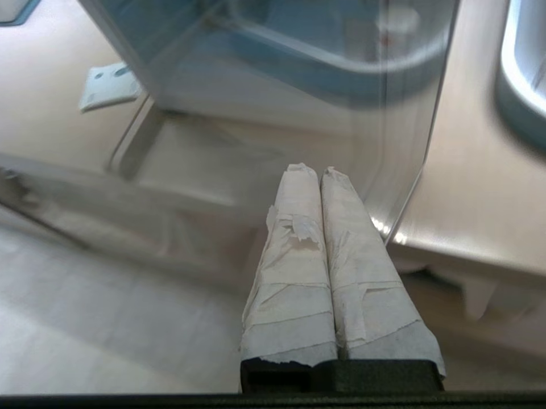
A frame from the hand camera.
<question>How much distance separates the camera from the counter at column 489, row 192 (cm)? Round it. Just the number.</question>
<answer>39</answer>
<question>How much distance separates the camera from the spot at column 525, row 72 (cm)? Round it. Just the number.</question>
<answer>38</answer>
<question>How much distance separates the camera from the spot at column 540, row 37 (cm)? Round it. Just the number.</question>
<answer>42</answer>
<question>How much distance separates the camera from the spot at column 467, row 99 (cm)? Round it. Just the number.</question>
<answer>44</answer>
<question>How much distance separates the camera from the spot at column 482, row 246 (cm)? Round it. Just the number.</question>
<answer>37</answer>
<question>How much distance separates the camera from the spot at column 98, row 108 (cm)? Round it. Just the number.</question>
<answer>62</answer>
